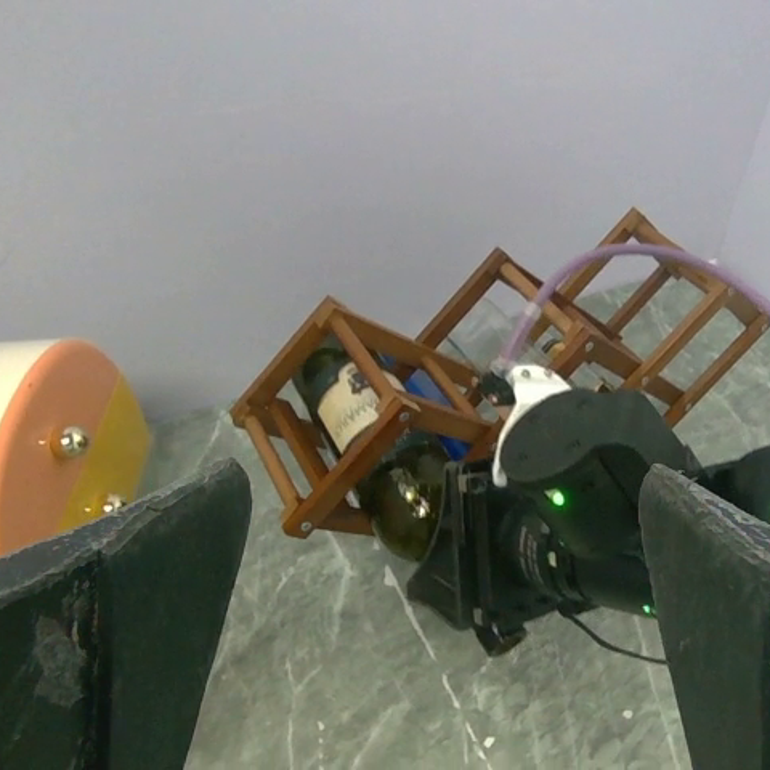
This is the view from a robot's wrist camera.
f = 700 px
To be in line with the wine rack at pixel <315, 512>, the fingertips should slide 0.101 m left.
The bottle at pixel <400, 493> lies roughly 0.337 m from the fingertips.
The approach depth from the fingertips to the wine rack at pixel <315, 512> is about 0.150 m.
